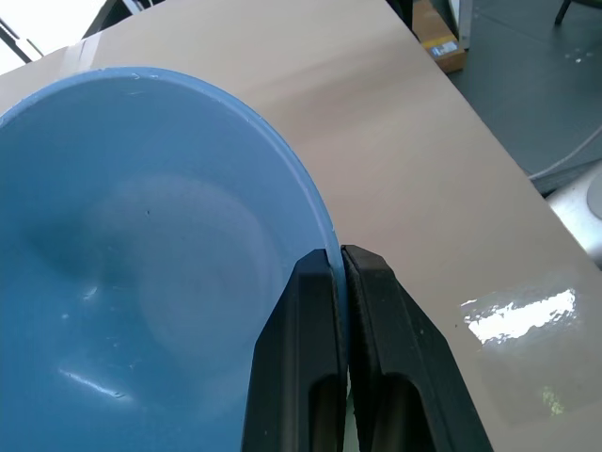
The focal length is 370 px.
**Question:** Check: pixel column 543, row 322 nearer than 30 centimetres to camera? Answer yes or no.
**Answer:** yes

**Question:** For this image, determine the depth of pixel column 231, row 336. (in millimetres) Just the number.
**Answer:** 134

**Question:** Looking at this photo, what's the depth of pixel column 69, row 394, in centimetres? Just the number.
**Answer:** 13.7

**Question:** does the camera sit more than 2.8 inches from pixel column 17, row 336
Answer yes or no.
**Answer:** yes

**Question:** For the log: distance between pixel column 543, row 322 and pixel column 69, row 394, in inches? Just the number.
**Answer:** 8.3

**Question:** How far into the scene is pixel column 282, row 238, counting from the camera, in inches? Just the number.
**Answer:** 4.6

